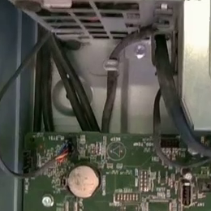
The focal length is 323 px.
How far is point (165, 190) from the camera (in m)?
0.211
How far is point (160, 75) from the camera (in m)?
0.142
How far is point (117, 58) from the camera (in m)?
0.221
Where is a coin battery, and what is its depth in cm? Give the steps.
Location: (83, 182)
Endpoints: (71, 192), (94, 169)
Size in the image = sqrt((94 - 71)^2 + (192 - 169)^2) = 33 px
Physical size: about 2.1 cm
Distance = focal length * physical size / size in the image = 323 * 2.1 / 33 = 20.6 cm
